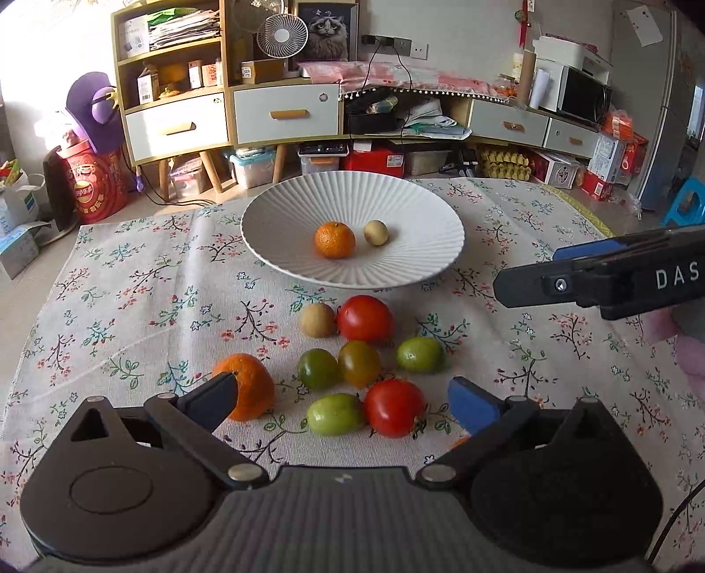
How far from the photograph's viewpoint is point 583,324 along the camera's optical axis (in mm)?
252

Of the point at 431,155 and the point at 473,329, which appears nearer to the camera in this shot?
the point at 473,329

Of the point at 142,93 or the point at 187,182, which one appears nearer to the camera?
the point at 142,93

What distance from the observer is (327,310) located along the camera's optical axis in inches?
9.36

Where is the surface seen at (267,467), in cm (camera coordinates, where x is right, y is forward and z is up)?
(-4.4, 17.4, -9.8)

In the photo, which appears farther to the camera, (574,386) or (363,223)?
(363,223)

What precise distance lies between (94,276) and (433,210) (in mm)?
376

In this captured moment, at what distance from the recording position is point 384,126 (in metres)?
1.059

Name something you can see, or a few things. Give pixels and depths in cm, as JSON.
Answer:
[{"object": "red tub", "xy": [94, 185], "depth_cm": 92.1}, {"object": "white ribbed plate", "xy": [409, 206], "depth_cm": 33.9}, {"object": "floral tablecloth", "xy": [131, 300], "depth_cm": 26.1}, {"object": "small tan fruit", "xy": [376, 232], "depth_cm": 31.0}, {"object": "orange", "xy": [248, 386], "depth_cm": 17.9}]

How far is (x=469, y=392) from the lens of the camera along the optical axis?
0.114 meters

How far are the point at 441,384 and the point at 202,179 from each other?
1.170 meters

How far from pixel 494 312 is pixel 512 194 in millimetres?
285

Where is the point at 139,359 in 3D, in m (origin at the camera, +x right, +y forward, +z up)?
(-0.158, 0.219, -0.045)

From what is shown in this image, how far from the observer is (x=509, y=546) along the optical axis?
3.7cm

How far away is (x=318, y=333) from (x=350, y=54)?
1297 millimetres

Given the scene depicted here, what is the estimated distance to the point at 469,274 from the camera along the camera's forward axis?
0.299 m

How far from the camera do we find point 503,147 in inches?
50.55

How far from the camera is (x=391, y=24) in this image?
3.252 feet
